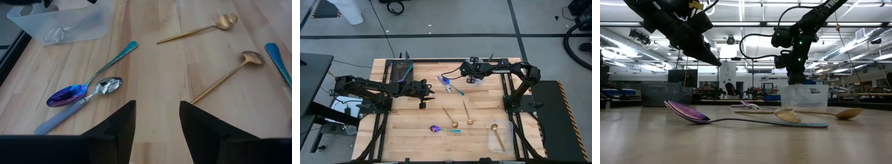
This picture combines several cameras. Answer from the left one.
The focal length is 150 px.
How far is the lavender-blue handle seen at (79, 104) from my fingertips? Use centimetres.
18.9 centimetres.
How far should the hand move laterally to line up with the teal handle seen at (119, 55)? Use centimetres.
Approximately 6.8 centimetres left.
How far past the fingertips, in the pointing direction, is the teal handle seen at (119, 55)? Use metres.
0.214 metres forward.
